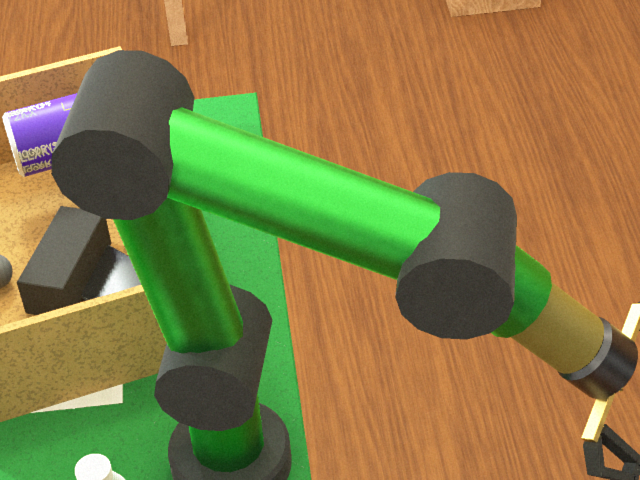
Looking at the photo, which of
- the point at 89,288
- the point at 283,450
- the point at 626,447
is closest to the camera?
the point at 626,447

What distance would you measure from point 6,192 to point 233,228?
28.1 centimetres

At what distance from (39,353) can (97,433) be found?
9.9 centimetres

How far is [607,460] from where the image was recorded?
2.361 metres

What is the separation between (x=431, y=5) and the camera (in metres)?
3.400

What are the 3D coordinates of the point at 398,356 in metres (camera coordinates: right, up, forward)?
(0.150, -0.223, 2.559)

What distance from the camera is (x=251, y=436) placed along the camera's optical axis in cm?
120.9

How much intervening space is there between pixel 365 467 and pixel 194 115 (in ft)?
4.860

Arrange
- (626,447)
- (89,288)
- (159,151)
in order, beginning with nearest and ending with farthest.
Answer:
(159,151), (626,447), (89,288)

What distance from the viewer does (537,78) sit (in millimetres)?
3161

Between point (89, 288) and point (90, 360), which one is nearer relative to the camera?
point (90, 360)

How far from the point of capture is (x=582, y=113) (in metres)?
3.059

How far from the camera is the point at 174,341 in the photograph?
111.2 centimetres

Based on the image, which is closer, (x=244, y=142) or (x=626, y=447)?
(x=244, y=142)

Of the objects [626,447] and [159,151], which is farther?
[626,447]

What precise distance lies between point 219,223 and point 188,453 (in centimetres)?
35.1

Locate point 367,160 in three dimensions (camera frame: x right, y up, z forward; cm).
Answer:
(10.6, 17.7, 297.8)

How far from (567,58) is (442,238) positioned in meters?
2.333

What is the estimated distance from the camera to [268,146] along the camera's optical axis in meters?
0.990

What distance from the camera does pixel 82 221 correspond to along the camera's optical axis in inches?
57.30

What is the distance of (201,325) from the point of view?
1093mm

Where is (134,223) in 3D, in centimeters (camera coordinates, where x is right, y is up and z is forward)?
(-14.1, 1.3, 101.7)

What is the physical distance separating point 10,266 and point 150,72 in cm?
52.5
